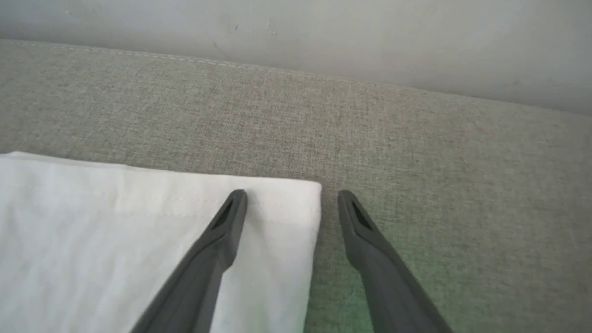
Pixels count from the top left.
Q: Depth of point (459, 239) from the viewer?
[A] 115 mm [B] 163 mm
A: A
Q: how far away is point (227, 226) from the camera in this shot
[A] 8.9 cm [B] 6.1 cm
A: A
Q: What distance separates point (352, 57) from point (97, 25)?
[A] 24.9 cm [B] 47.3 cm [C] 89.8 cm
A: A
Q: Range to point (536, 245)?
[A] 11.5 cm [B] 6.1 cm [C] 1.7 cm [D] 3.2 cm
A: A
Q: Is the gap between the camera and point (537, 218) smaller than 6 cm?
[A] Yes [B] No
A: B
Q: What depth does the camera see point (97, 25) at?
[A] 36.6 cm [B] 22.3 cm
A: B
